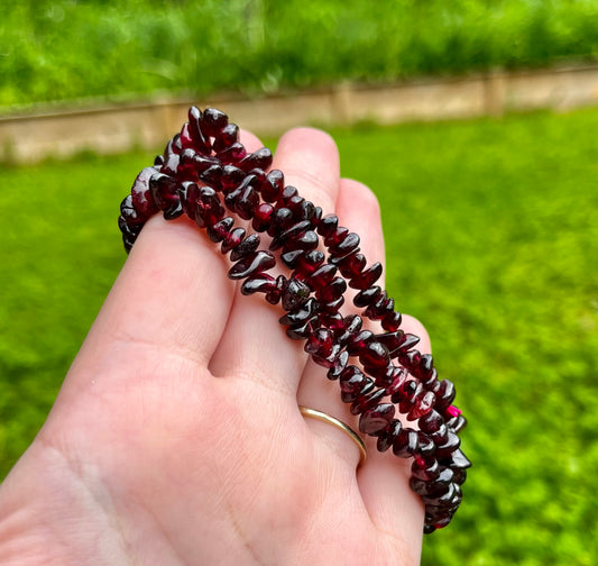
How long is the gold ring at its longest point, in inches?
0.7 inches

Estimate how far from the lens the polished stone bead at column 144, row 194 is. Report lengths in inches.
7.9 inches

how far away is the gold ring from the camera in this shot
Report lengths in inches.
8.4 inches

